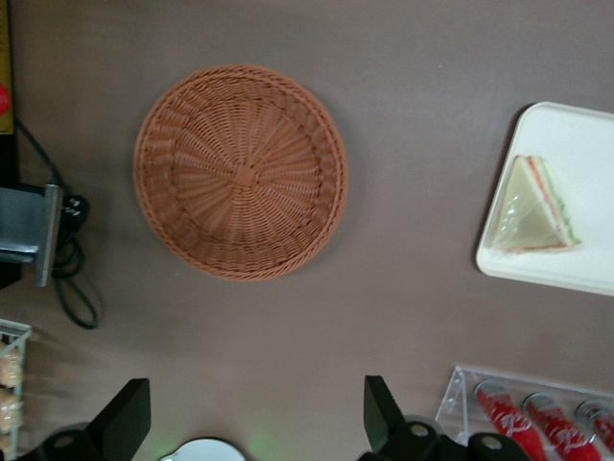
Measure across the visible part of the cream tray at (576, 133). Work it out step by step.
Physical size ~ 27.6 cm
Edges: (542, 284), (572, 106)
Size in the image = sqrt((572 - 542)**2 + (284 - 106)**2) = 181 px
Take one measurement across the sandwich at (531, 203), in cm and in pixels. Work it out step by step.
Physical size ~ 14.2 cm
Edges: (529, 156), (535, 251)
Size in the image = sqrt((535 - 529)**2 + (251 - 156)**2) = 95 px
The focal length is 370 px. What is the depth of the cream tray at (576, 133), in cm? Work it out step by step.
Distance from the camera = focal length * physical size / size in the image = 370 * 27.6 / 181 = 56.4 cm
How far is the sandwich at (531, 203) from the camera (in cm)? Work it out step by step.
Distance from the camera = focal length * physical size / size in the image = 370 * 14.2 / 95 = 55.3 cm
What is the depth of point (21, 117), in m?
0.54
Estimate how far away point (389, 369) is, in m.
0.66
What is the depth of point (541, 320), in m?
0.63
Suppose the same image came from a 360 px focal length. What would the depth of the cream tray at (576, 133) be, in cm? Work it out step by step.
Distance from the camera = focal length * physical size / size in the image = 360 * 27.6 / 181 = 54.9 cm
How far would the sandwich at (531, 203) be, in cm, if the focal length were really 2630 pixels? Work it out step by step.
Distance from the camera = focal length * physical size / size in the image = 2630 * 14.2 / 95 = 393.1 cm
